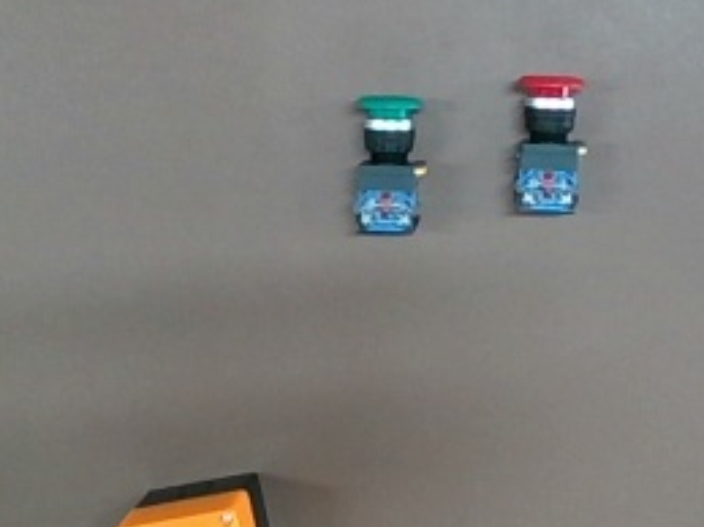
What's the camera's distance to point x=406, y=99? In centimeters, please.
60.0cm.
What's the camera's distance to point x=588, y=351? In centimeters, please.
62.5cm.
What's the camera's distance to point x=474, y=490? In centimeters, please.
64.7cm.
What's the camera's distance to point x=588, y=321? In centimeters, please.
62.2cm.
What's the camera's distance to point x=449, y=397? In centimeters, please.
64.0cm.
